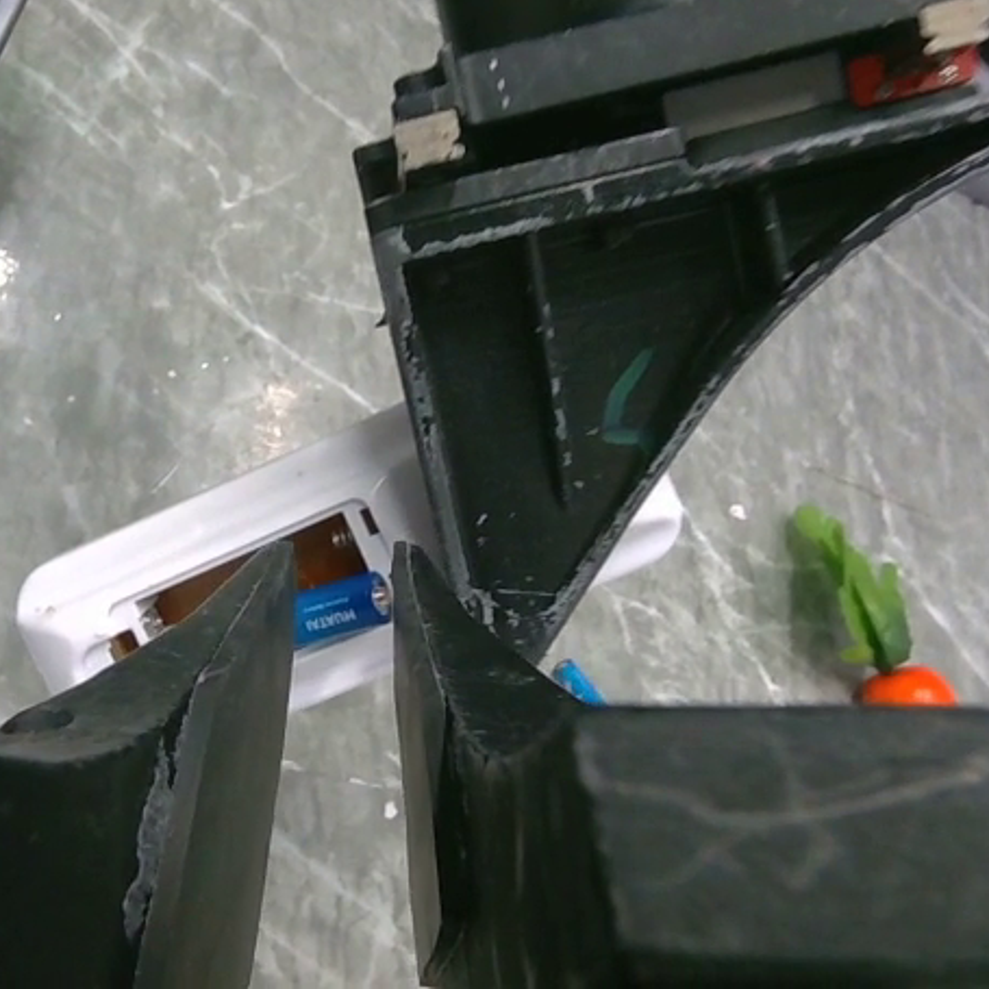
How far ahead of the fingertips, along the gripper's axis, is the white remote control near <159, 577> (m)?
0.007 meters

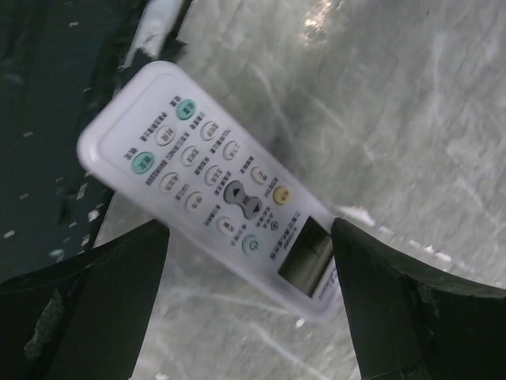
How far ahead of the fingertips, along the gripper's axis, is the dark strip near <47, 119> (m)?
0.020 meters

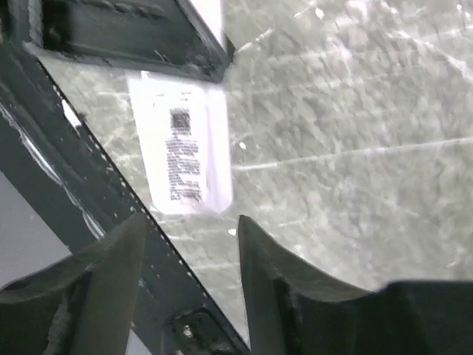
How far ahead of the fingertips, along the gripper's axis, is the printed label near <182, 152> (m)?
0.042 meters

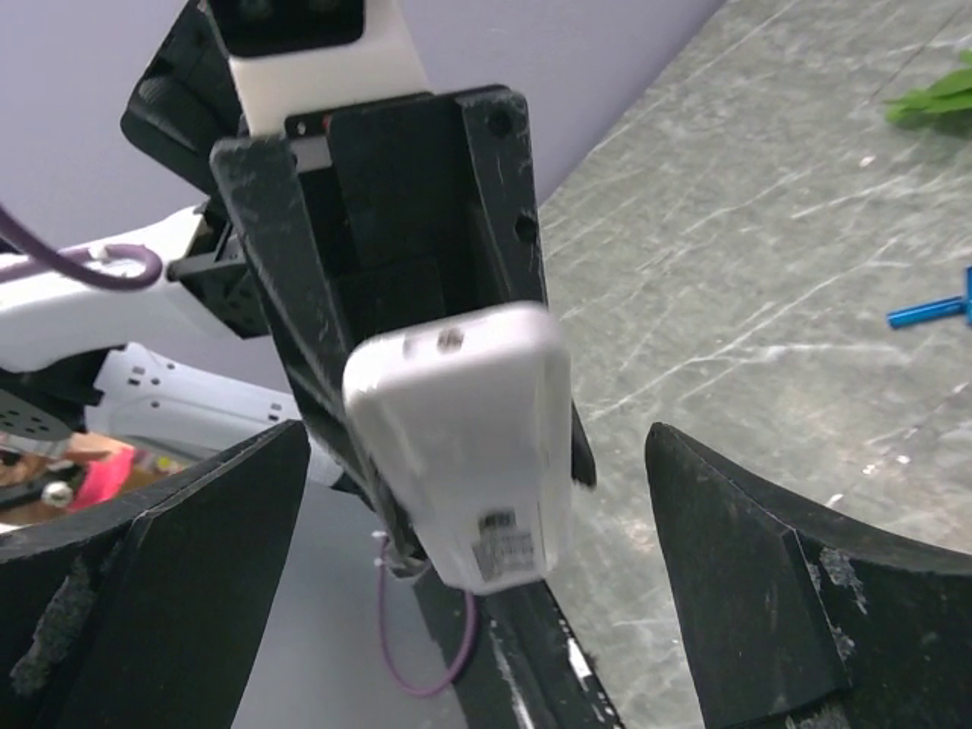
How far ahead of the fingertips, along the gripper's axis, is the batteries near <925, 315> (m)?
0.199 meters

